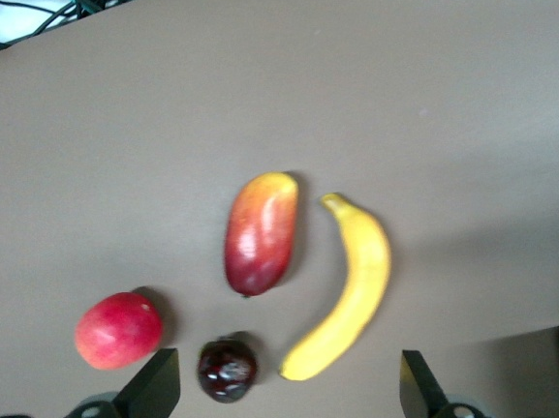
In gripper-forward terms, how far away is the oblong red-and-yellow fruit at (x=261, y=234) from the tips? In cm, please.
17.6 centimetres
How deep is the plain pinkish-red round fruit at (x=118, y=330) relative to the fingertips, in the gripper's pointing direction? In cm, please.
19.6 centimetres
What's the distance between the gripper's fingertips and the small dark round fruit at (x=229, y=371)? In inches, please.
8.8 inches
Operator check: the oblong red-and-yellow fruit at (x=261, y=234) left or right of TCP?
left
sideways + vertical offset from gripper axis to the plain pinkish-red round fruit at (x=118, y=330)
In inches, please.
7.1 inches to the left and 2.2 inches down
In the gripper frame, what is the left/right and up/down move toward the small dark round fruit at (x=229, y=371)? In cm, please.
7.1 centimetres to the left and 9.4 centimetres down
